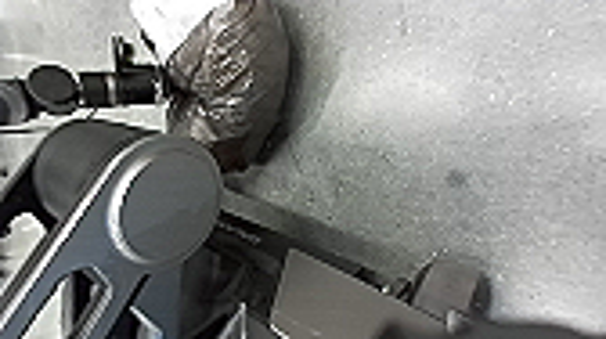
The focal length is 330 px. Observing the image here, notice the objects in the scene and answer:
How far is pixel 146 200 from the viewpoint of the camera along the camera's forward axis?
10.51 inches

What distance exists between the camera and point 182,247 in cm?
30.2

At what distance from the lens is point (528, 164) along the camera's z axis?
379mm

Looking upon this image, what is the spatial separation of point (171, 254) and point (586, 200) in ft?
1.417

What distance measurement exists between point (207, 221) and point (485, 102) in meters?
0.352

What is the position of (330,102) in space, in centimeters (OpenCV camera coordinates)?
(4.5, -10.8, 52.7)

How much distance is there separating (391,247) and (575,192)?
0.770 feet

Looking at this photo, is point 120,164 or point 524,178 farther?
point 524,178

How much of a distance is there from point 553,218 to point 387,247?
0.696 ft

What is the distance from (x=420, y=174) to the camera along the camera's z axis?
45.6 centimetres

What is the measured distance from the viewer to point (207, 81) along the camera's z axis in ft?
1.586

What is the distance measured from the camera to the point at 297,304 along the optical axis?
0.326 m

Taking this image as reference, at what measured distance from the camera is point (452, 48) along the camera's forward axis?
41.2 centimetres

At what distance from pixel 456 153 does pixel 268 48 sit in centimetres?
29.7

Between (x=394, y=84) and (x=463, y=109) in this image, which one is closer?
(x=463, y=109)

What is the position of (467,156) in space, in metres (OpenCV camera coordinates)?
(0.211, -0.016, 0.418)

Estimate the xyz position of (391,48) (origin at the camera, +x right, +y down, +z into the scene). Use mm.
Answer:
(125, -170, 457)

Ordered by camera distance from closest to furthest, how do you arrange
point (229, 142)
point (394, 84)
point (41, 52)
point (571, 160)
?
point (571, 160) → point (394, 84) → point (229, 142) → point (41, 52)

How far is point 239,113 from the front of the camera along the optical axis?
503mm

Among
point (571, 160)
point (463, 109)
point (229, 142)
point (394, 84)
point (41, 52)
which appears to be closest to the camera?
point (571, 160)

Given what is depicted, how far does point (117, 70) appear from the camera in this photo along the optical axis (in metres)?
0.543

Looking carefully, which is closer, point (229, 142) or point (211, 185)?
point (211, 185)

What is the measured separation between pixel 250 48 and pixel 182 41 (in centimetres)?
12.2
